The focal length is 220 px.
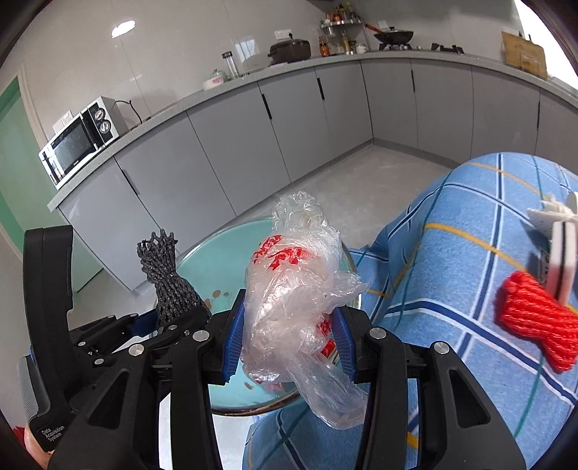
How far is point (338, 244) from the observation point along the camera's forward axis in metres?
0.136

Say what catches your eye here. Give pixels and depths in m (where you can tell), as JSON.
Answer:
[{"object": "grey countertop", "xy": [253, 78], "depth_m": 0.886}, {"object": "wok", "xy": [394, 36]}, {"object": "dark lidded pot", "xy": [291, 50], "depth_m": 1.077}, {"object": "white microwave", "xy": [81, 139]}, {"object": "wooden board", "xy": [524, 54]}]

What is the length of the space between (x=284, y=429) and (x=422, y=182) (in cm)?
141.6

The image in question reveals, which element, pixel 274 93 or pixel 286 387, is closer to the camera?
pixel 286 387

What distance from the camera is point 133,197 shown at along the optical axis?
856 mm

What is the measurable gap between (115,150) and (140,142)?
0.122m

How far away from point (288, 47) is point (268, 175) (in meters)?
0.915

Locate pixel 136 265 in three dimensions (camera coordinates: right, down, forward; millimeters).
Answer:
(-812, 150, 1006)

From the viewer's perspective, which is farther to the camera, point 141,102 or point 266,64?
point 266,64

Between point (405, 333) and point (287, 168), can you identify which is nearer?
point (405, 333)

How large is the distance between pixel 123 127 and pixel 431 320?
4.636 feet

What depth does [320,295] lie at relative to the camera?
4.14 inches

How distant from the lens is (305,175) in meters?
1.394

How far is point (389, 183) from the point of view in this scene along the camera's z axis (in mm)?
1231

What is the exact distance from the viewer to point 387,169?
1348 mm

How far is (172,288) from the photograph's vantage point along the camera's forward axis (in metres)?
0.176

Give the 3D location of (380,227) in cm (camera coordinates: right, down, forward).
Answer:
(46.0, -4.8, 101.6)

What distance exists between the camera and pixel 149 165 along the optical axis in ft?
2.750
